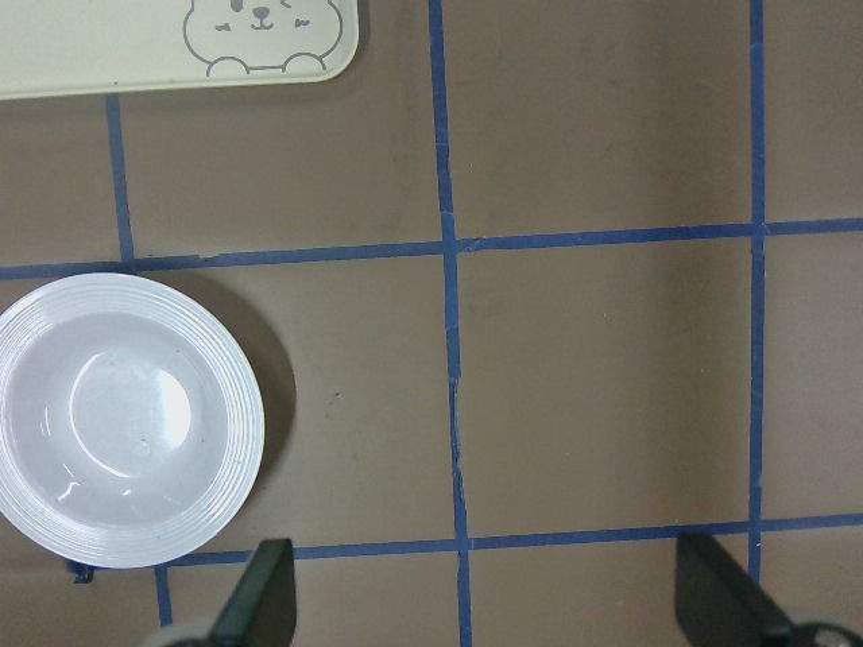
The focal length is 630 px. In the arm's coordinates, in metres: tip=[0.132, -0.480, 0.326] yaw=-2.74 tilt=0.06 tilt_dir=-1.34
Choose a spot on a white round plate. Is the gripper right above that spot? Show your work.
White round plate: at (132, 411)
Going straight down, the gripper lands at: (446, 375)
Offset right in the picture: about -0.247 m
Offset up in the picture: about -0.022 m
Picture right, in the arm's axes = (cos(yaw), sin(yaw)) = (cos(-2.74), sin(-2.74)) = (-0.920, -0.391)
Picture up, in the arm's axes = (-sin(yaw), cos(yaw)) = (0.391, -0.920)
Move = offset right * picture right + offset up * picture up = -0.247 * (-0.920, -0.391) + (-0.022) * (0.391, -0.920) = (0.219, 0.117) m
New position = tip + move = (0.132, -0.480) + (0.219, 0.117) = (0.351, -0.363) m
Length of the move = sqrt(0.219^2 + 0.117^2) = 0.248 m
Lined up (within 0.02 m)? 0.248 >= 0.02, so no
